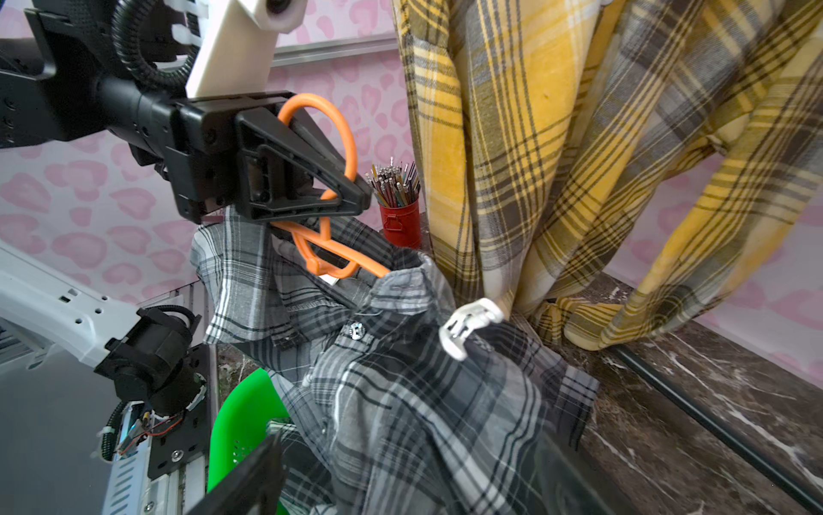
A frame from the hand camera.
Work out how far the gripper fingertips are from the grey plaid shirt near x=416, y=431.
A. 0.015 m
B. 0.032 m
A.
